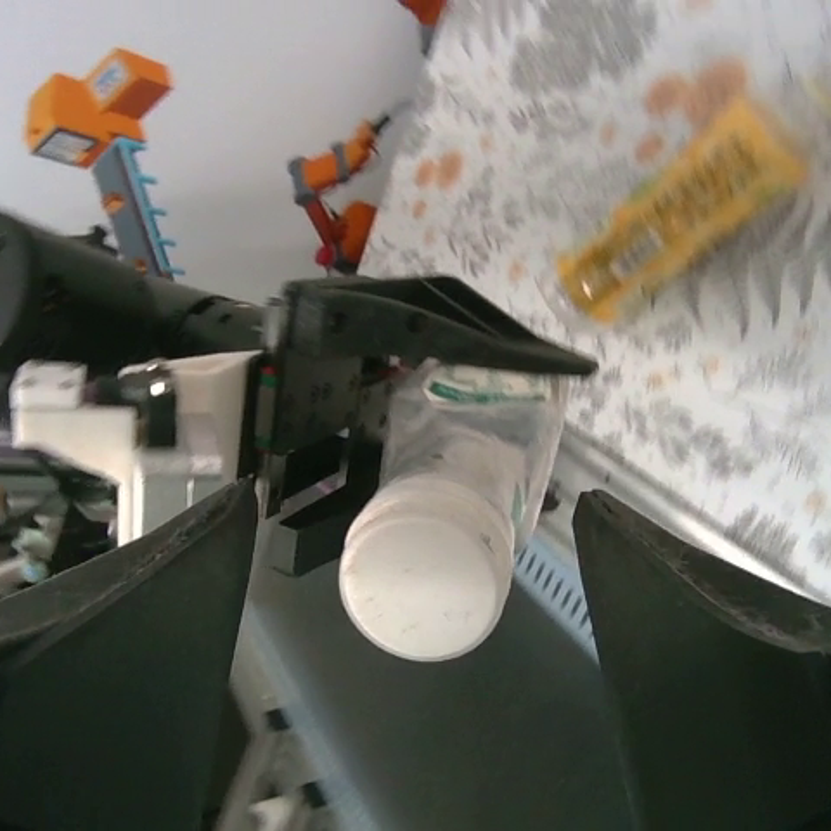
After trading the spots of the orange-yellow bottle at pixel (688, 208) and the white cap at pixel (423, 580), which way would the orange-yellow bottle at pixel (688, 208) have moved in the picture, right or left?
left
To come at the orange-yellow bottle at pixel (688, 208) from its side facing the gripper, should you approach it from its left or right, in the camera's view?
left
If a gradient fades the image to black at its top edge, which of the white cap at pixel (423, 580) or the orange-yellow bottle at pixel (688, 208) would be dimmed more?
the orange-yellow bottle
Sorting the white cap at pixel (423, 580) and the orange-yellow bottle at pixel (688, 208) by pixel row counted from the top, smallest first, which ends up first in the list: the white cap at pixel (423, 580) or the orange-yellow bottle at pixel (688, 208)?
the orange-yellow bottle
